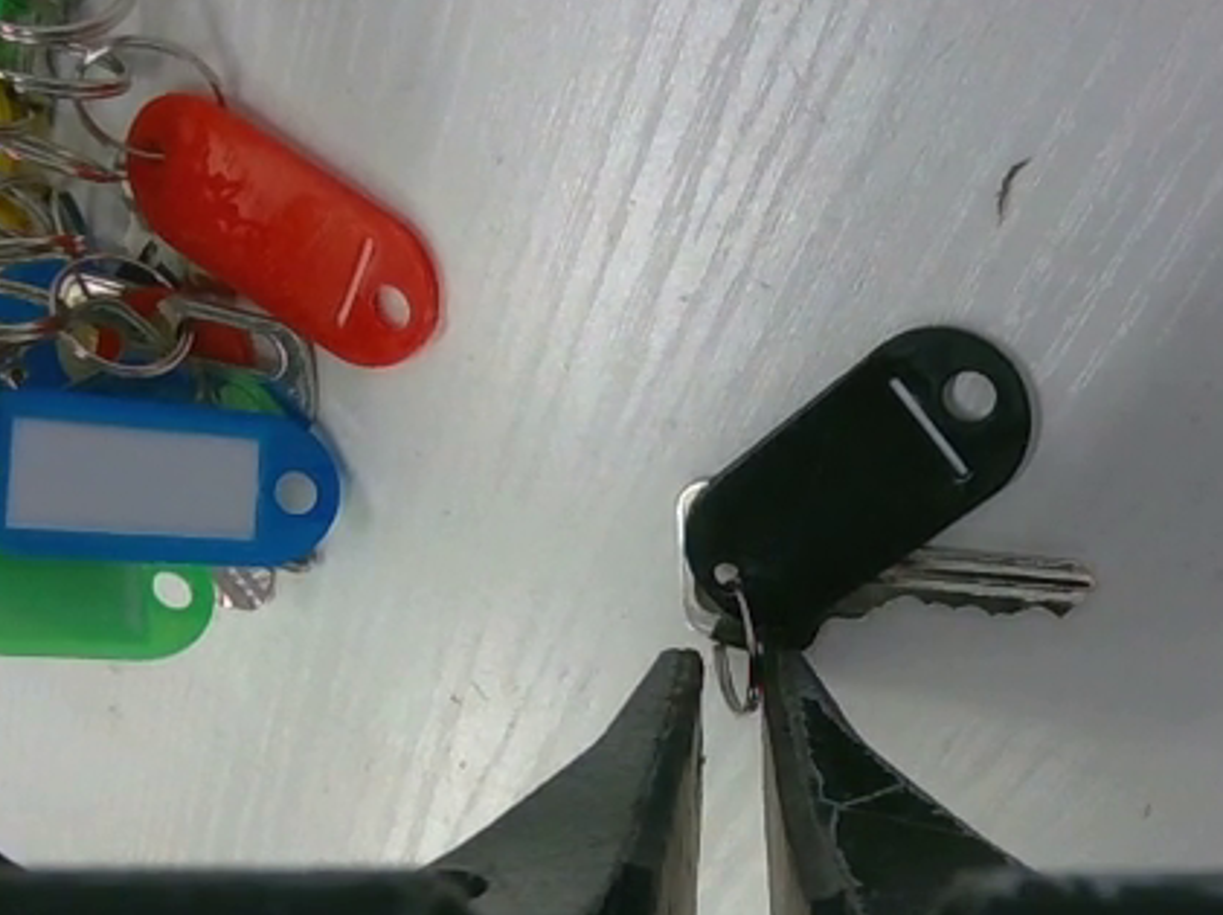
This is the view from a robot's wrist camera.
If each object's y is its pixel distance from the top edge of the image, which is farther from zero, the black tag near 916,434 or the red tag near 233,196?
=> The black tag.
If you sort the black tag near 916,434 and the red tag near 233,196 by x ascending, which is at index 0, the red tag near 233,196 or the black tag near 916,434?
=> The red tag.
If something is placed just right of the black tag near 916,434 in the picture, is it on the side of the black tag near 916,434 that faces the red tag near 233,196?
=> No.
